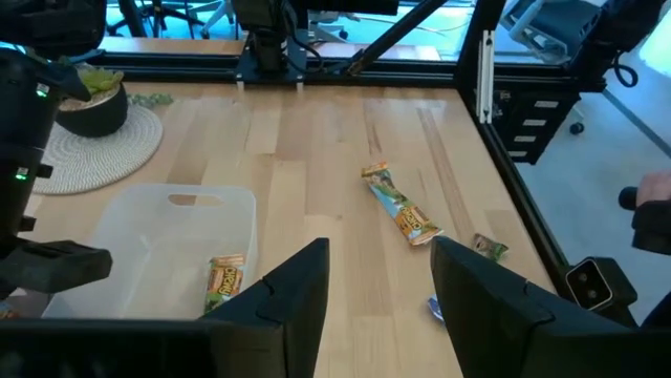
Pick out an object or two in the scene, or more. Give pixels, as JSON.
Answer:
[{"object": "clear tub", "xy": [137, 225]}]

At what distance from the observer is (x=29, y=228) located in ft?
0.81

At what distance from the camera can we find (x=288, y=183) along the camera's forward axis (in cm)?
46.5

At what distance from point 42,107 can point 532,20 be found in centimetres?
233.3

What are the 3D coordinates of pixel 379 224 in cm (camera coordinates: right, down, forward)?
(5.1, 3.9, 42.7)

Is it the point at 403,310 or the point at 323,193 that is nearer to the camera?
the point at 403,310

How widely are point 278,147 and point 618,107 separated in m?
2.71

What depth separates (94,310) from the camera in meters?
0.31

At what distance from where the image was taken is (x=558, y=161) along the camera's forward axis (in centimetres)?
186.8

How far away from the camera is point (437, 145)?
0.54 meters

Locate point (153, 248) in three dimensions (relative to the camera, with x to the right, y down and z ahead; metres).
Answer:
(-0.212, 0.064, 0.387)

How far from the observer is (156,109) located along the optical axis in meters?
0.56

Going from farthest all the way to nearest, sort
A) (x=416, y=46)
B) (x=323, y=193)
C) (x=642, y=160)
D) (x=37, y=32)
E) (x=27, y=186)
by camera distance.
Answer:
(x=642, y=160) > (x=416, y=46) > (x=323, y=193) > (x=27, y=186) > (x=37, y=32)

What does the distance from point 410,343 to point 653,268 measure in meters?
1.68

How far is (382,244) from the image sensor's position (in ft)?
1.33

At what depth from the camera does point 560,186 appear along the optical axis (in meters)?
1.73

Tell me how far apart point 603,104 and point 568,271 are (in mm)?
2563

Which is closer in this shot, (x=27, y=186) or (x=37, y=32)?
(x=37, y=32)
